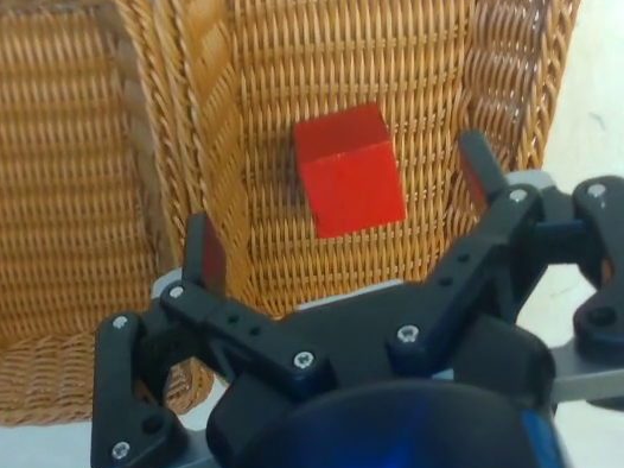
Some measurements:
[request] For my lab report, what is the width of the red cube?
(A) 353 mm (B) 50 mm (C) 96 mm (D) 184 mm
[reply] B
